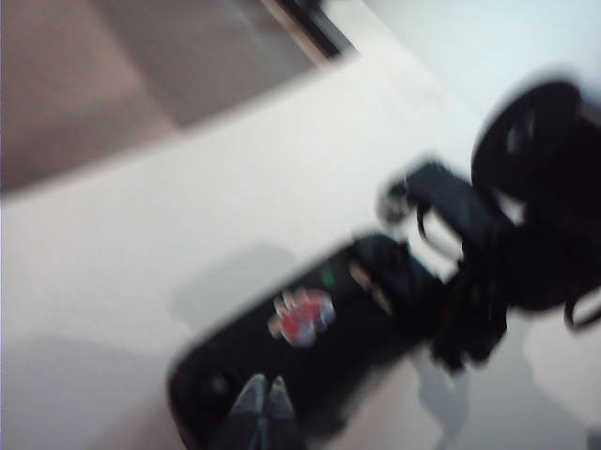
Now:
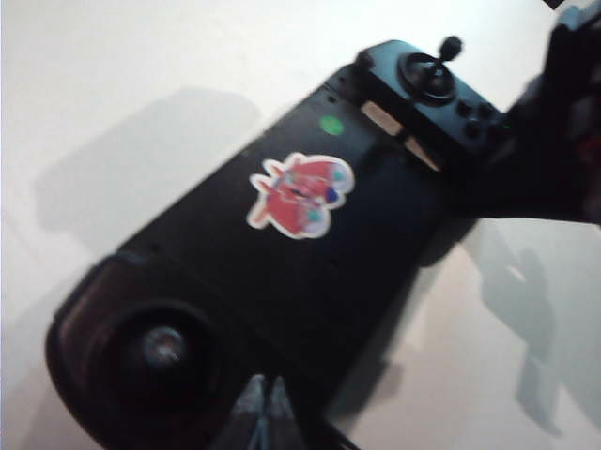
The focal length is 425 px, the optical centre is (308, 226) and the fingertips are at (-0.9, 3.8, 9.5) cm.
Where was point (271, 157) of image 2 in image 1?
[288, 294]
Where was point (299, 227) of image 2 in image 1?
[296, 338]
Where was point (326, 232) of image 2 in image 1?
[312, 345]
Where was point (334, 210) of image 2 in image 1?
[319, 333]
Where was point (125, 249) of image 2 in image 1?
[209, 342]
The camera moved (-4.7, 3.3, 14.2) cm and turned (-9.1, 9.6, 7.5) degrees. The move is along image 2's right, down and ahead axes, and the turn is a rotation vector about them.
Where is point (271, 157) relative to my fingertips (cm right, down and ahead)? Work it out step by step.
Same point in image 1: (288, 294)
Lens distortion: small
With the camera's turn undone = (288, 294) rotated by (9.1, -9.6, -7.5) degrees = (221, 233)
Disparity in y = 233 - 157 = 76 px
Pixels from centre = 233 - 226 = 7 px
Depth = (focal length * move down - pixels from centre * move ahead) / disparity = (425 * 3.3 - 7 * 14.2) / 76 = (1402.5 - 99.4) / 76 = 1303.1 / 76 = 17.1 cm
Right of the camera = (x - centre x) * depth / focal length = (271 - 308) * 17.1 / 425 = -1.5 cm
Down from the camera = (y - centre y) * depth / focal length = (157 - 226) * 17.1 / 425 = -2.8 cm
From the fingertips = (right, down, depth) - fingertips = (-1.5, -2.8, 17.1) - (-0.9, 3.8, 9.5) = (-0.6, -6.6, 7.6) cm
Between the fingers? no
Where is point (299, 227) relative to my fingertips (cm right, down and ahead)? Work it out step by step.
Same point in image 1: (296, 338)
Lens distortion: small
With the camera's turn undone = (296, 338) rotated by (9.1, -9.6, -7.5) degrees = (235, 275)
Disparity in x = 235 - 299 = -64 px
Pixels from centre = 235 - 308 = -73 px
Depth = (focal length * move right - pixels from centre * move ahead) / disparity = (425 * (-4.7) - (-73) * 14.2) / (-64) = (-1997.5 - (-1036.6)) / (-64) = -960.9 / (-64) = 15.0 cm
Right of the camera = (x - centre x) * depth / focal length = (299 - 308) * 15.0 / 425 = -0.3 cm
Down from the camera = (y - centre y) * depth / focal length = (227 - 226) * 15.0 / 425 = 0.0 cm
From the fingertips = (right, down, depth) - fingertips = (-0.3, 0.0, 15.0) - (-0.9, 3.8, 9.5) = (0.6, -3.8, 5.5) cm
Between the fingers? no
